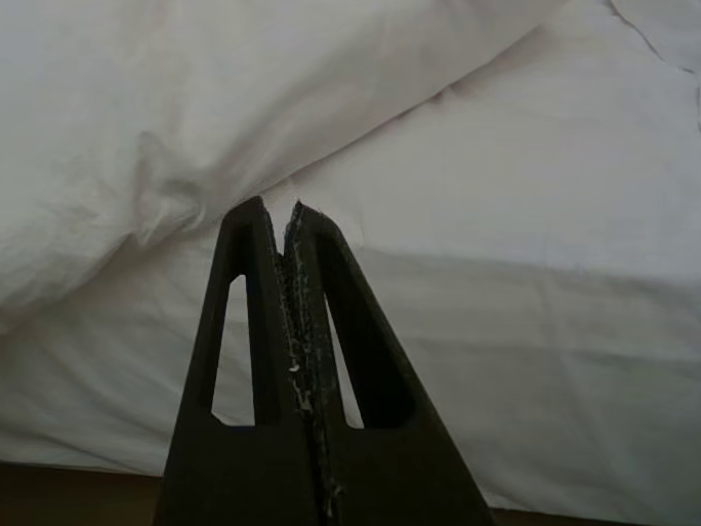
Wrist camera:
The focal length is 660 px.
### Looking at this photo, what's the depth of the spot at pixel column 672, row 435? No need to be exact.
481 mm

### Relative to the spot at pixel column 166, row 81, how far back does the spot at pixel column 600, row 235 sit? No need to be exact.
64 mm

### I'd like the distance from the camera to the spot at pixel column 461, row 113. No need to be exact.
509 mm

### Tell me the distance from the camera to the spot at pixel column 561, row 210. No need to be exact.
453 mm

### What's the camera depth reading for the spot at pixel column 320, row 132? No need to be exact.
421 mm

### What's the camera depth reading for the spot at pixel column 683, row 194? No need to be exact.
471 mm

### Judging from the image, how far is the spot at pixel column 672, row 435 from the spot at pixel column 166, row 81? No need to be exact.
403 mm

